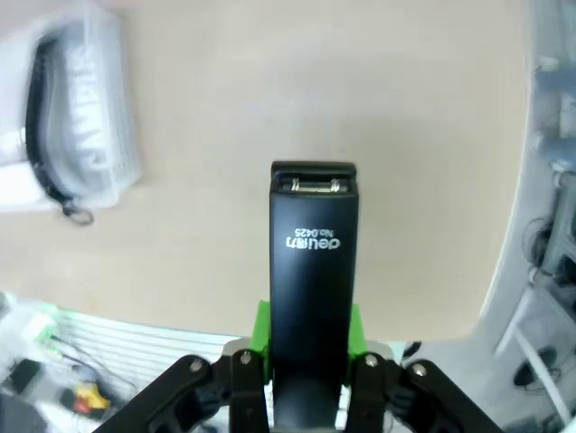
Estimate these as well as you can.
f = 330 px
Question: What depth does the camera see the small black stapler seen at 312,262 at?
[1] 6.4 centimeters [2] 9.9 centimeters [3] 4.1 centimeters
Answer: 2

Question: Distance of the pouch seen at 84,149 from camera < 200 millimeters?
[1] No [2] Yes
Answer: 1

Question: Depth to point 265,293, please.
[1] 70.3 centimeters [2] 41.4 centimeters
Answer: 2

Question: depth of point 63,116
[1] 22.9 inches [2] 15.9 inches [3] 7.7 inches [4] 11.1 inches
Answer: 4

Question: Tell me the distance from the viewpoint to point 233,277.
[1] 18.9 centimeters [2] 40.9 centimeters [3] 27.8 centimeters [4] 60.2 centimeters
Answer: 2

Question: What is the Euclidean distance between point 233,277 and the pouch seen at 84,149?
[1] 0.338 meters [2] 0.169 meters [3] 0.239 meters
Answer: 3

